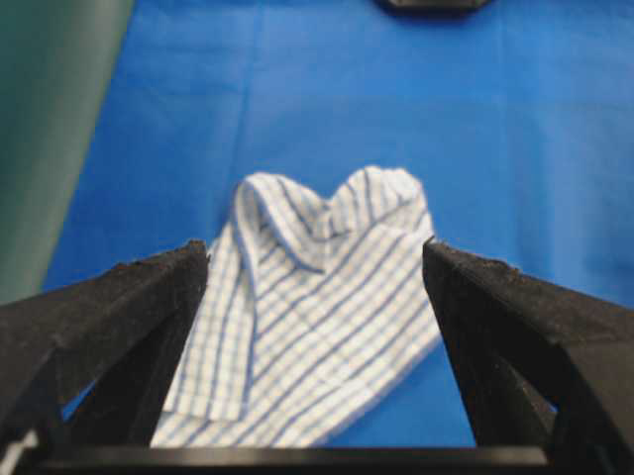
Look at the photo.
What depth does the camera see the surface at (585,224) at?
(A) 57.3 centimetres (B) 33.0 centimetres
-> (A)
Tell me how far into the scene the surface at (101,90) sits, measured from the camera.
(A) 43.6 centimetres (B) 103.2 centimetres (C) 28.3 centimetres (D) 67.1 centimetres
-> (D)
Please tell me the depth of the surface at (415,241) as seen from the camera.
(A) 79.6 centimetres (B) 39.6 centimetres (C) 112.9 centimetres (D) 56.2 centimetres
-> (D)
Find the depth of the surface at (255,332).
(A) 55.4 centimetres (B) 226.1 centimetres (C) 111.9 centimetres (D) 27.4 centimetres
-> (A)
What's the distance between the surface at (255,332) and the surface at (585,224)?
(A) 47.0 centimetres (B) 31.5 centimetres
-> (B)
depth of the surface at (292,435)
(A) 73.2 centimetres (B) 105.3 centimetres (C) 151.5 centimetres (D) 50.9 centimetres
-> (D)
